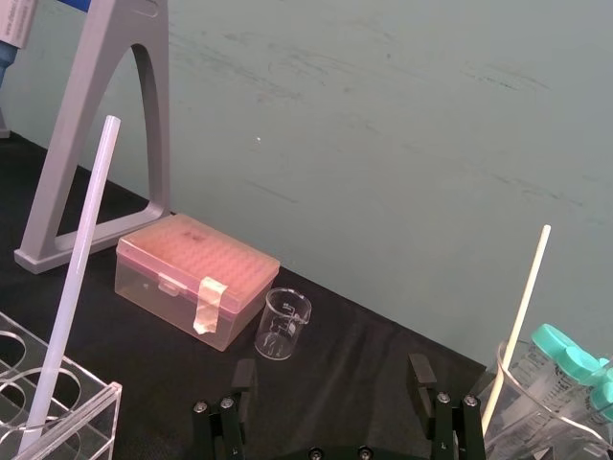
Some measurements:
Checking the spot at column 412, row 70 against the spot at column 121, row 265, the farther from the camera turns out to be the spot at column 412, row 70.
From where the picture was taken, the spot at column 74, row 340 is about twenty-seven centimetres away.
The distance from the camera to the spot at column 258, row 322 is thirty-five centimetres.
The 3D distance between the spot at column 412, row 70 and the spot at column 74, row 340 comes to fifty-six centimetres.
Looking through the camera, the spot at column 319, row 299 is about forty-one centimetres away.
